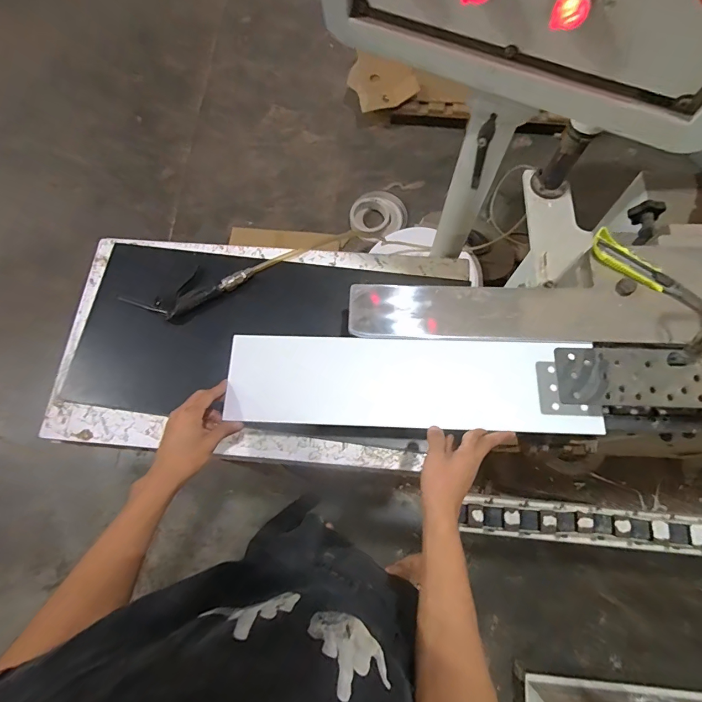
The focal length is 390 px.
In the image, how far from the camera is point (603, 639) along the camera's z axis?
3.973 feet

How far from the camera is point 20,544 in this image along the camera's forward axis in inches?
55.83

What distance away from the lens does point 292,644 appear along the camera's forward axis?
1.042ft

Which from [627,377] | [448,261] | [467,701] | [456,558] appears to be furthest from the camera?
[448,261]

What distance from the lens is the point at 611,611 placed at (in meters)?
1.219

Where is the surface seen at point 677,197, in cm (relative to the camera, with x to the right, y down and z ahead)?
(86.5, -40.6, 103.4)

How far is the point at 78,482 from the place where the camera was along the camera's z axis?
4.878 ft

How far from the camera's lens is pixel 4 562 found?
1.393 m

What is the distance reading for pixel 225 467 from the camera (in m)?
1.426

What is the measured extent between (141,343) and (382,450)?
497 millimetres

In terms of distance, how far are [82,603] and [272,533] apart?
0.790 feet

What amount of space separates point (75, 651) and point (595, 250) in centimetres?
77.3

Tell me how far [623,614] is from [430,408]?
102.4 cm

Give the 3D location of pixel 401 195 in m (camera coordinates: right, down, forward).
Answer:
(0.228, -0.709, 1.781)

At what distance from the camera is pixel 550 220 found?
1.006 m

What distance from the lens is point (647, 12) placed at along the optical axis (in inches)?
12.25

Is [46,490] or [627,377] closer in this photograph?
[627,377]

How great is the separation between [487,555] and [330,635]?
1.022 meters

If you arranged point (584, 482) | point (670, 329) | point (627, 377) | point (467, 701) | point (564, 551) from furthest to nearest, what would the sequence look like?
point (584, 482) > point (564, 551) > point (670, 329) > point (627, 377) > point (467, 701)

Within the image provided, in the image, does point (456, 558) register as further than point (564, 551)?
No

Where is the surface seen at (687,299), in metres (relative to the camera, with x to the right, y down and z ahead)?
(0.524, -0.080, 0.608)

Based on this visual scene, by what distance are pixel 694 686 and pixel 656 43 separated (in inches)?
65.97
